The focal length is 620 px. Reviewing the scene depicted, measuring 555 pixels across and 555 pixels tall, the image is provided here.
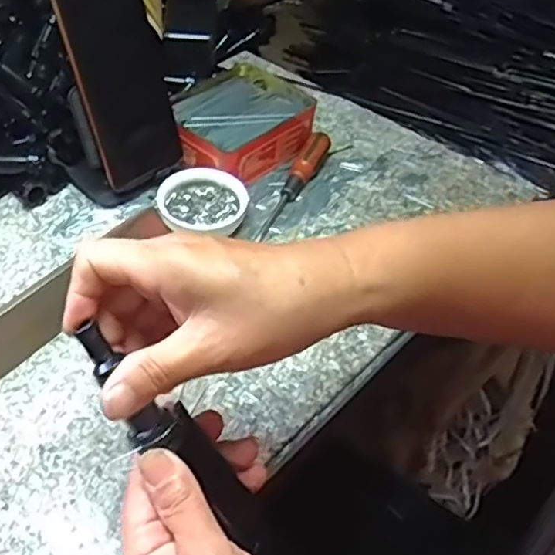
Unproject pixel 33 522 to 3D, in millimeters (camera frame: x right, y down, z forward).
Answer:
(-139, 140, 342)

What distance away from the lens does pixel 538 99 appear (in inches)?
26.40

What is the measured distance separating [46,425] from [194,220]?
207mm

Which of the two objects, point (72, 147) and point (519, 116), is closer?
point (72, 147)

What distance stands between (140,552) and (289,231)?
0.310 m

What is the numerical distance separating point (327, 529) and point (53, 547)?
253 mm

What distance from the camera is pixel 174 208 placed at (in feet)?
1.702

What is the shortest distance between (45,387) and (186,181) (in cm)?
21.6

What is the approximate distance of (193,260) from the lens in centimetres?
26.7

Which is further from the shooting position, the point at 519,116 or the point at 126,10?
the point at 519,116

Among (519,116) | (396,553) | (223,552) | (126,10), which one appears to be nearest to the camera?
(223,552)

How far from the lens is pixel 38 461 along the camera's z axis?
366 millimetres

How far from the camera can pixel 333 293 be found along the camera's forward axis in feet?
0.908

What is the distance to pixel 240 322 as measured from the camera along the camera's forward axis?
263mm

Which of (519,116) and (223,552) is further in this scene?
(519,116)

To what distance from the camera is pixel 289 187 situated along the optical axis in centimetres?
54.6

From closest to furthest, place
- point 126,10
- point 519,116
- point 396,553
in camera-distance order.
point 126,10
point 396,553
point 519,116

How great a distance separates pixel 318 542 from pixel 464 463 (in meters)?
0.567

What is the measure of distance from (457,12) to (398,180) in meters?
0.248

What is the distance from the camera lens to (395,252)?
294 millimetres

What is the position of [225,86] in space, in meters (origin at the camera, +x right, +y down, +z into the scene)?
(-0.054, -0.191, 0.606)

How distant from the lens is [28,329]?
420 millimetres

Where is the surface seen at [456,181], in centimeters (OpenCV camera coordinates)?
(15.9, -9.0, 59.9)
